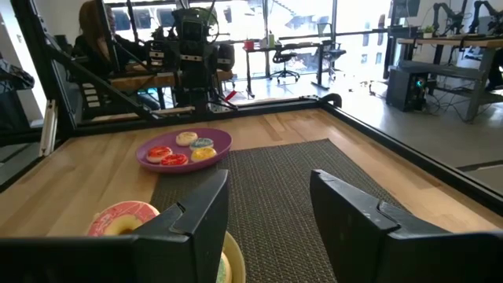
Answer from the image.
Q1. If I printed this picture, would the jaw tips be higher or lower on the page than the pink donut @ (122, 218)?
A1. higher

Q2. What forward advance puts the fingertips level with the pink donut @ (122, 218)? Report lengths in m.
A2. 0.141

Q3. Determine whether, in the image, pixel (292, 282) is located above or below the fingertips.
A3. below

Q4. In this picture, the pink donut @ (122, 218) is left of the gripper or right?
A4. left

